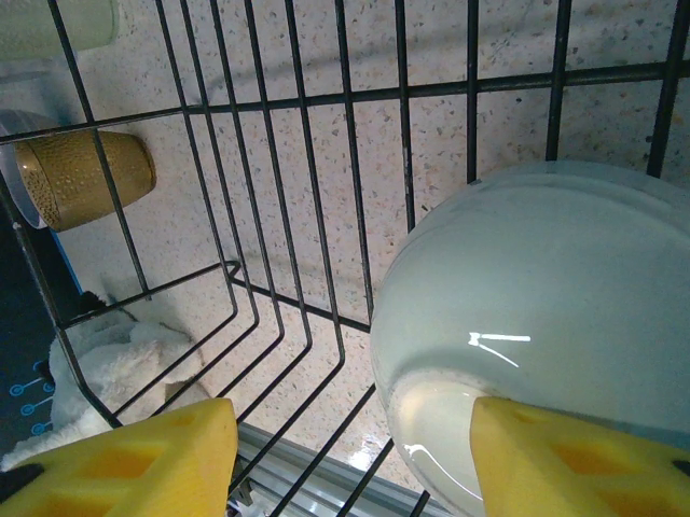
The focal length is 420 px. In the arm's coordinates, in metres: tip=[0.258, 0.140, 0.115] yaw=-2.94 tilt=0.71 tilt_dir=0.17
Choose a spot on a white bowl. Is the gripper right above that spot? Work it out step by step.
White bowl: at (537, 291)
Where the gripper would land: (392, 383)
Gap right in the image ≈ 0.026 m
Gap up in the image ≈ 0.031 m
Image right, in the arm's axes = (cos(yaw), sin(yaw)) = (cos(-2.94), sin(-2.94)) = (-0.980, -0.200)
Image up, in the arm's axes = (-sin(yaw), cos(yaw)) = (0.200, -0.980)
Move = gap right · image right + gap up · image up = 0.026 · (-0.980, -0.200) + 0.031 · (0.200, -0.980) = (-0.019, -0.036) m
Goal = tip + move = (0.258, 0.140) + (-0.019, -0.036) = (0.239, 0.104) m
Length of the move = √((-0.019)² + (-0.036)²) = 0.041 m
Lined up (within 0.02 m)? 0.041 ≥ 0.02, so no
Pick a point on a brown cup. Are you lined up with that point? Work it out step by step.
Brown cup: at (63, 178)
Where the gripper would land: (392, 383)
Gap right in the image ≈ -0.291 m
Gap up in the image ≈ 0.003 m
Image right, in the arm's axes = (cos(yaw), sin(yaw)) = (cos(-2.94), sin(-2.94)) = (-0.980, -0.200)
Image up, in the arm's axes = (-sin(yaw), cos(yaw)) = (0.200, -0.980)
Move = gap right · image right + gap up · image up = -0.291 · (-0.980, -0.200) + 0.003 · (0.200, -0.980) = (0.286, 0.055) m
Goal = tip + move = (0.258, 0.140) + (0.286, 0.055) = (0.544, 0.195) m
Length of the move = √(0.286² + 0.055²) = 0.291 m
Lined up (within 0.02 m)? 0.291 ≥ 0.02, so no
